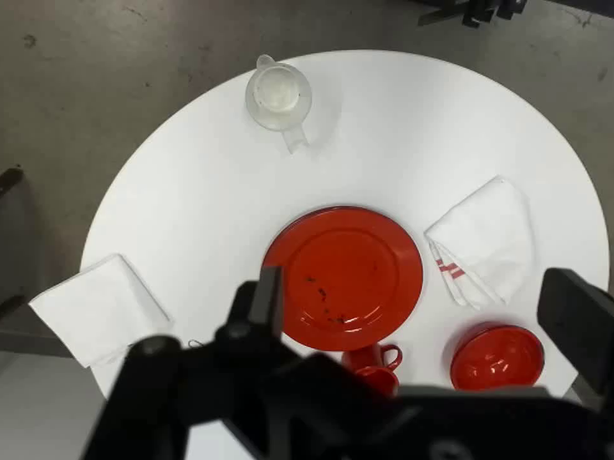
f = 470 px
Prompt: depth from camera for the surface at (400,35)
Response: From where the picture was taken, the surface at (400,35) is about 142.4 cm away.

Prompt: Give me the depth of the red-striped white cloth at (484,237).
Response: In this image, the depth of the red-striped white cloth at (484,237) is roughly 75.6 cm.

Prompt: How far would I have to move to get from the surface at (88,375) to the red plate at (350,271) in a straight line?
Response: Going straight from the surface at (88,375) to the red plate at (350,271) covers 133.5 cm.

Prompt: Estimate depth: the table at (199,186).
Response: The camera sees the table at (199,186) at a depth of 71.8 cm.

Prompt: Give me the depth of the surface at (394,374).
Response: The z-distance from the camera to the surface at (394,374) is 80.2 cm.

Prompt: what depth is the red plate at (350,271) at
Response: The red plate at (350,271) is at a depth of 76.3 cm.

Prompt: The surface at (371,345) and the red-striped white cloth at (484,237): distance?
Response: The vector from the surface at (371,345) to the red-striped white cloth at (484,237) has a length of 27.0 cm.

